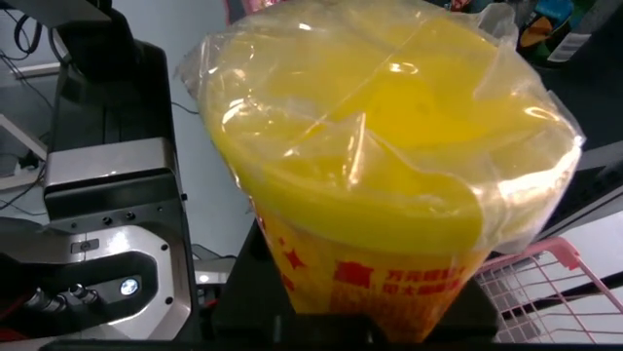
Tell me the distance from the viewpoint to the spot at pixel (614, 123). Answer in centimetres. Somewhere near 31.0 centimetres.
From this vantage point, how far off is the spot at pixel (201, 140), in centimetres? About 138.2 centimetres from the camera.
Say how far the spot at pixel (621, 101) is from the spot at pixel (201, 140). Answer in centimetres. Straight line: 131.8 centimetres.
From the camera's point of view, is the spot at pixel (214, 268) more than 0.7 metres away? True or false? true
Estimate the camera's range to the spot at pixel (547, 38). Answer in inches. Looks like 12.7 inches.
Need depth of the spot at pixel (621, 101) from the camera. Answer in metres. It's 0.326 metres away.
